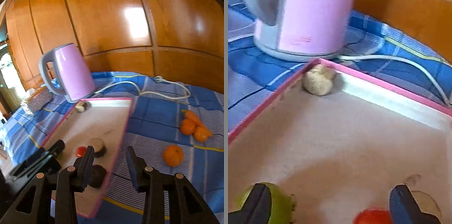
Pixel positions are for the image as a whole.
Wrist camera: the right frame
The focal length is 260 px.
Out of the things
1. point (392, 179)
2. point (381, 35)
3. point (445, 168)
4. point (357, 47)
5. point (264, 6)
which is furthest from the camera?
point (381, 35)

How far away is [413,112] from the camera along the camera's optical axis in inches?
11.95

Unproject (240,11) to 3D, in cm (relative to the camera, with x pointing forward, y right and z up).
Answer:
(47.8, -20.1, 20.8)

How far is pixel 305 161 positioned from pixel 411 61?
0.340 metres

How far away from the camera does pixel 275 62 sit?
1.130ft

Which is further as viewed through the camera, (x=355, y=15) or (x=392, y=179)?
(x=355, y=15)

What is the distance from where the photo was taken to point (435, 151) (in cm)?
26.9

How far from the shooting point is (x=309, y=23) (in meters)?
0.329

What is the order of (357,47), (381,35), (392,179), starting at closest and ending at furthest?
(392,179) → (357,47) → (381,35)

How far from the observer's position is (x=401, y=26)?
0.495 metres

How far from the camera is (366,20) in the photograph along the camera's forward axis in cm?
48.8

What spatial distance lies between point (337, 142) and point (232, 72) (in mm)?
157

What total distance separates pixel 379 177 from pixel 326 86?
0.389ft

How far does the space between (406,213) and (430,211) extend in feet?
0.296

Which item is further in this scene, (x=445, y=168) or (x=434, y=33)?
(x=434, y=33)

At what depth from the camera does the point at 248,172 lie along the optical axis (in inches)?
7.16

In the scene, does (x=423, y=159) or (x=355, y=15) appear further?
(x=355, y=15)

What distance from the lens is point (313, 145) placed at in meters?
0.228

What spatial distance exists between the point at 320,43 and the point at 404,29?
22.5 cm

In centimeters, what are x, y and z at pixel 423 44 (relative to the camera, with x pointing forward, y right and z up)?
(49.1, 16.7, 13.6)

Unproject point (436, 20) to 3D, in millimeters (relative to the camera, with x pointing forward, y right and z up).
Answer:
(463, 189, 178)

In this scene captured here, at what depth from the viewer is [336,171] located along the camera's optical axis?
21.0 cm

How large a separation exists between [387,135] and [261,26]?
0.744ft
